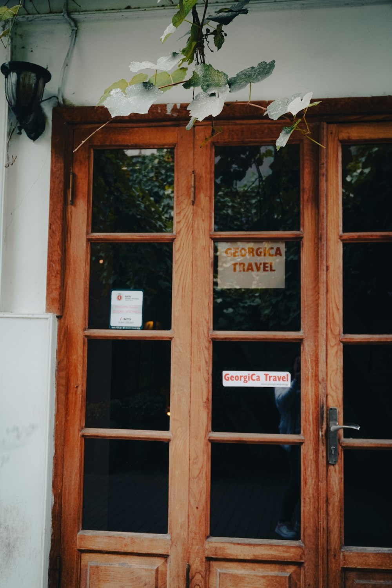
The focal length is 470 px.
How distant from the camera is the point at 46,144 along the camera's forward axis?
8.75 feet

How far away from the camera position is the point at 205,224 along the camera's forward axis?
2.61m

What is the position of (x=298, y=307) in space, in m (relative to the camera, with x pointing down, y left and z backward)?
(0.07, -0.56, -2.55)

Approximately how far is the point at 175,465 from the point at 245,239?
1288 millimetres

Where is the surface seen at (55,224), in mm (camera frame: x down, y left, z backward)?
(-388, 785, -2615)

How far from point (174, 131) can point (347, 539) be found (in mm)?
2372

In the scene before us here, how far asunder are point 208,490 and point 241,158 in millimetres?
1820

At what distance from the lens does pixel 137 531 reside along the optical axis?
2.52m

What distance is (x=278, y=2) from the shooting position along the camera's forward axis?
256 cm

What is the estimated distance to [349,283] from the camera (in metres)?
2.54

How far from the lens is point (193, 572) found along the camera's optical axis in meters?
2.46

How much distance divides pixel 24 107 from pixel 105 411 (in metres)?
1.67

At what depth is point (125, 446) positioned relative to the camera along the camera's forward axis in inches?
101

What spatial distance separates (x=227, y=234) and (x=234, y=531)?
5.20 feet

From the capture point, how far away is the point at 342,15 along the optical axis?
100.0 inches

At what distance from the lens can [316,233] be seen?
2.55m

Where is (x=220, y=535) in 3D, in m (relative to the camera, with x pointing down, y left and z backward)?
(1.28, -0.13, -2.48)

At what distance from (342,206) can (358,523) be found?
167cm
